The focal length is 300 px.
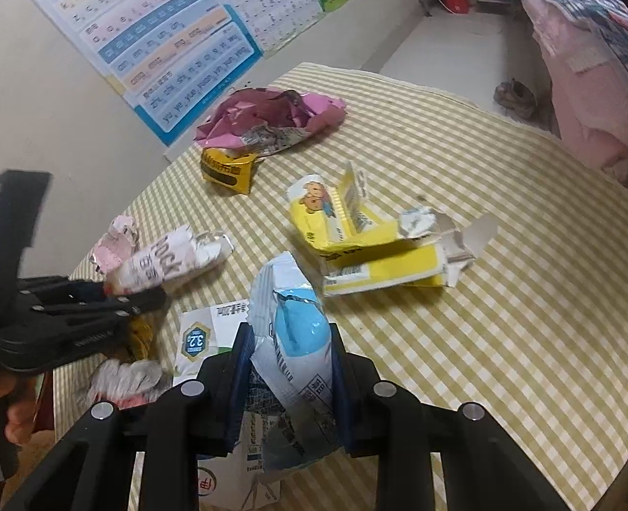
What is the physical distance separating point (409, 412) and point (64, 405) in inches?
14.25

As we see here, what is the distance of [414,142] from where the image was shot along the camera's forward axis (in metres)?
0.223

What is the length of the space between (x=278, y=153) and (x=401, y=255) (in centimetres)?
19.7

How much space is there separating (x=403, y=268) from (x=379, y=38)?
4.861 feet

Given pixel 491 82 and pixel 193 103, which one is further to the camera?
pixel 491 82

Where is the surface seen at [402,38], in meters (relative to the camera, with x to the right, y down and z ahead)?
(0.523, -1.202, 1.292)

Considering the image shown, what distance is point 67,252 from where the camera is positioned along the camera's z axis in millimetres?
467

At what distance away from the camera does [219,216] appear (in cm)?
26.9

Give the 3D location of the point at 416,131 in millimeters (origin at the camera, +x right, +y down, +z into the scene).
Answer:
(89, -104, 229)

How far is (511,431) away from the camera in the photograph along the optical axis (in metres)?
0.102

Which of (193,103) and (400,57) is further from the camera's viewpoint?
(400,57)

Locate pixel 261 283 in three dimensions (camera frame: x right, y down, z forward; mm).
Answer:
(-22, 11, 122)

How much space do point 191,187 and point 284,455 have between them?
0.301 meters

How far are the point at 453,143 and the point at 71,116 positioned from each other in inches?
25.02

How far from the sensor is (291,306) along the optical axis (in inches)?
4.20

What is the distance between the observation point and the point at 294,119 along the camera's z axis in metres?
0.251

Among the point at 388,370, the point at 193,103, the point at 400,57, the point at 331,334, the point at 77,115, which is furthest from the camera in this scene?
the point at 400,57

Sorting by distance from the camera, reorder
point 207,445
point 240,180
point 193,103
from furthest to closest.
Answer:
point 193,103
point 240,180
point 207,445

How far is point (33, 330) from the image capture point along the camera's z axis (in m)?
0.095

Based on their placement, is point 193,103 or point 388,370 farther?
point 193,103

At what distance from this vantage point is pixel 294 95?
0.769 feet

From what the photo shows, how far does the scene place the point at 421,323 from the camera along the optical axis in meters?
0.152
